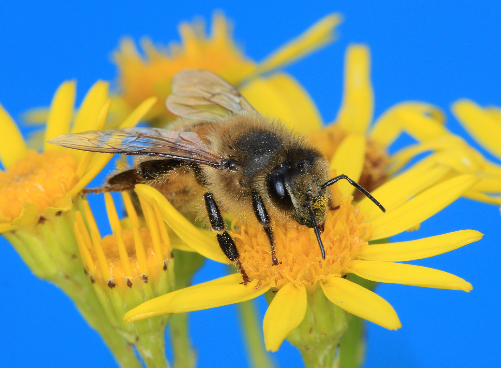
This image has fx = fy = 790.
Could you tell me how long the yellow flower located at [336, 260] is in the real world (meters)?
0.018 meters
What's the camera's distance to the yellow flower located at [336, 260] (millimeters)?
38 millimeters
